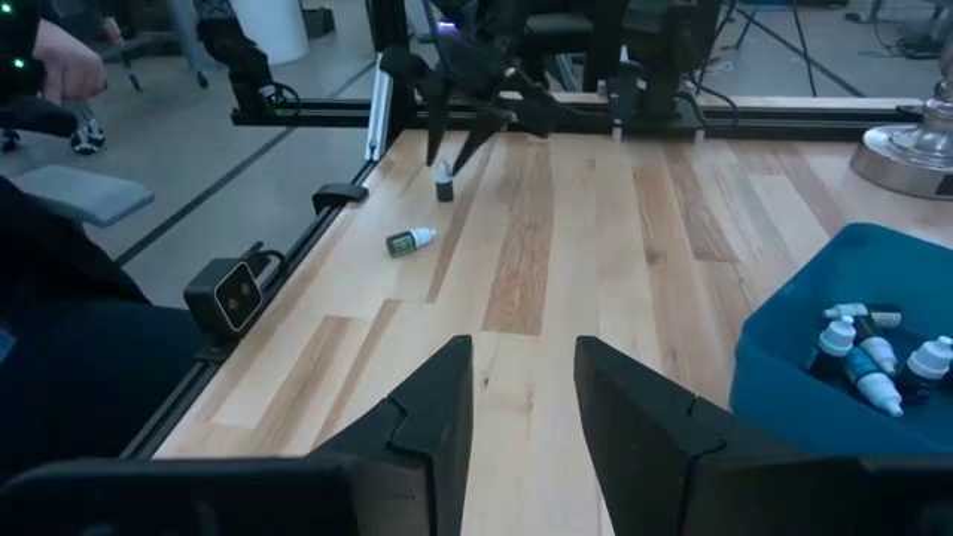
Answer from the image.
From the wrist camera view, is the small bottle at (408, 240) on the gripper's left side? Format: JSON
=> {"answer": true}
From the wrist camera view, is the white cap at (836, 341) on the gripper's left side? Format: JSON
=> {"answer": false}
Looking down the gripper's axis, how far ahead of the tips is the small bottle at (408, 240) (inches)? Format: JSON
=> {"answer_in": 13.5}
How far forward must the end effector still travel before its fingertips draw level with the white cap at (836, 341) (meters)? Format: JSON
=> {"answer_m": 0.177}
